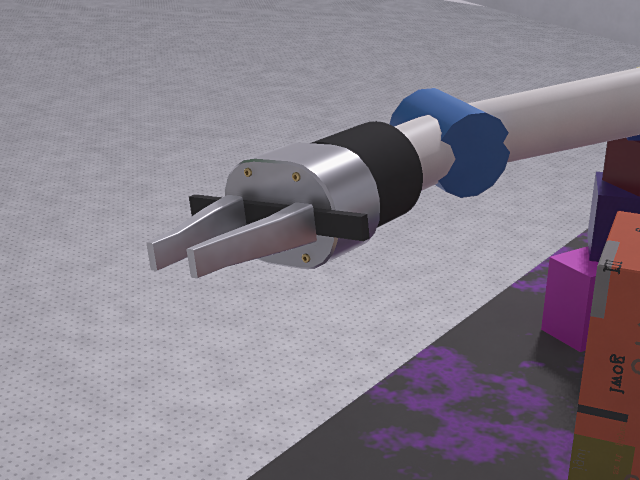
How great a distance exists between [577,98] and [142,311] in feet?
5.93

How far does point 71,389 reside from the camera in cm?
208.1

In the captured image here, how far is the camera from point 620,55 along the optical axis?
472.8 centimetres

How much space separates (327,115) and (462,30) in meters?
1.57

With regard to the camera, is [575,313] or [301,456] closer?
[301,456]

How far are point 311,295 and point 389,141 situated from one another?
6.150 ft

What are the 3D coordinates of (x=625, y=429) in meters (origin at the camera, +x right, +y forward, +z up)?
(0.145, 0.516, -0.090)

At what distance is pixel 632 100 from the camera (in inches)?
26.86

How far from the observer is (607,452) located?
52.4 cm

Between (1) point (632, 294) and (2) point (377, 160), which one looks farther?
(2) point (377, 160)

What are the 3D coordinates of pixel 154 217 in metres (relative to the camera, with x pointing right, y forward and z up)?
(-0.439, 2.888, 0.060)

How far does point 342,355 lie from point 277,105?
181.5cm

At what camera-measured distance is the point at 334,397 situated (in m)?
2.08

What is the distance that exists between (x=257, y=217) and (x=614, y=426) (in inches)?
8.27

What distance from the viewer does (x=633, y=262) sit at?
1.622 ft

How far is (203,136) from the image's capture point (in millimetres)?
3535

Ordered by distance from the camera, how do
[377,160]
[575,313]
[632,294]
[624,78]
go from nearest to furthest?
[632,294] < [377,160] < [624,78] < [575,313]

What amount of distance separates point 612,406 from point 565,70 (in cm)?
411.3

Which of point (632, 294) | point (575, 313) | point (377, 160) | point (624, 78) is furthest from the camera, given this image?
point (575, 313)

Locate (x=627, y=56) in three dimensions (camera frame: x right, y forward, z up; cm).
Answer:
(133.1, 471.4, 79.4)

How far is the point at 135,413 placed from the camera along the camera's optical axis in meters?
2.01

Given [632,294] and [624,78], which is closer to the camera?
[632,294]

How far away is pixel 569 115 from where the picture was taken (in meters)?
0.68
